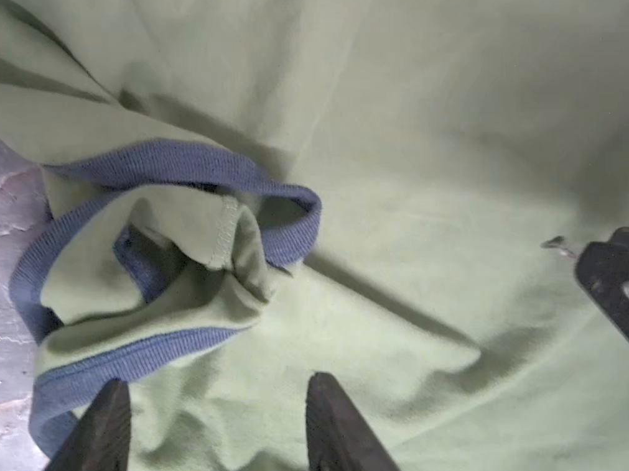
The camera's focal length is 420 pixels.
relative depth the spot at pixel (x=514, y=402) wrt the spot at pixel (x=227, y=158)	12.0 cm.
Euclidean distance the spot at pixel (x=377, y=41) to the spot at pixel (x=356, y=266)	11.7 cm.
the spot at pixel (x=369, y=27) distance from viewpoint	23.3 cm.
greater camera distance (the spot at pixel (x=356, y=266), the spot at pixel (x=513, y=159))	The spot at pixel (x=513, y=159).
